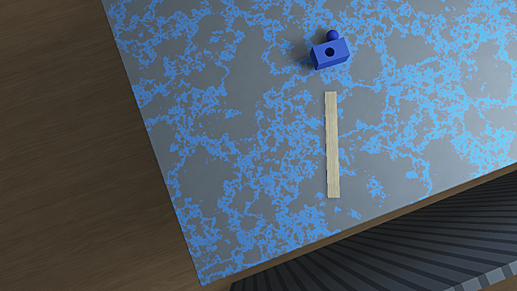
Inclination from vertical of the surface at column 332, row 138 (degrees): 90
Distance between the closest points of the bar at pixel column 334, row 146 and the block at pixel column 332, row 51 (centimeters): 5.5
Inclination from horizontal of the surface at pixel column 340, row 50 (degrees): 0
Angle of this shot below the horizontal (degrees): 81
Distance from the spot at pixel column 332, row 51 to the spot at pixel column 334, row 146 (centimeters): 22.3
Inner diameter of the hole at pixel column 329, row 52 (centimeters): 2.2
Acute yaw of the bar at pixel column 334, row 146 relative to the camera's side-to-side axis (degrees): 90
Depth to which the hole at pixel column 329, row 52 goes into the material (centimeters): 3.8
